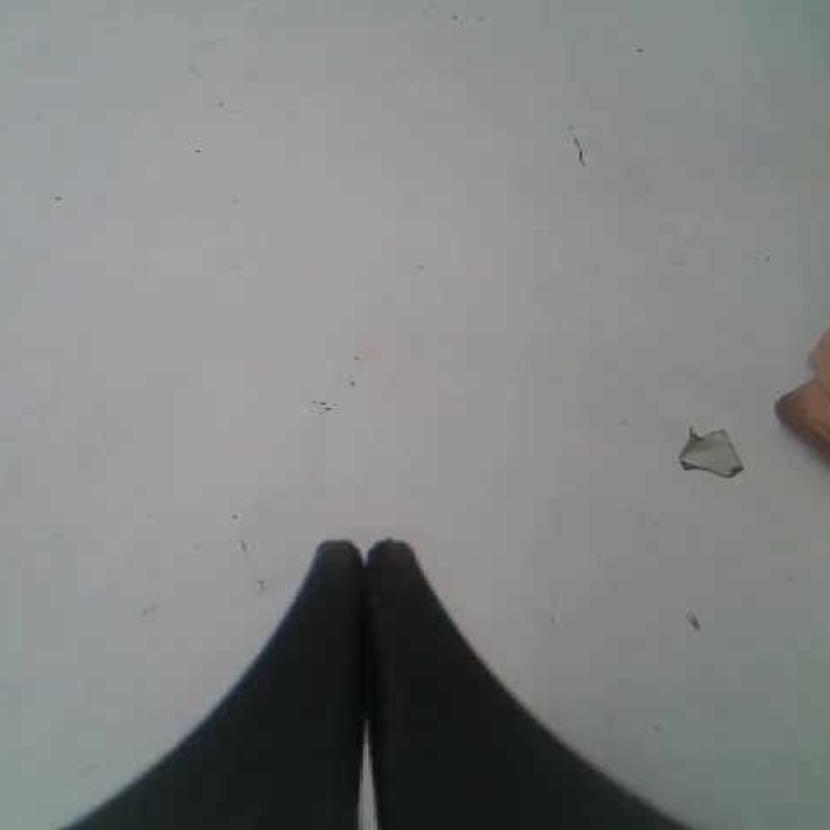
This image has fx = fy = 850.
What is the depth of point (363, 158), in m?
0.472
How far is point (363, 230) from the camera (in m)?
0.421
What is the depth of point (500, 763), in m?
0.067
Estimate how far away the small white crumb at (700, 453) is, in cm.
29.8
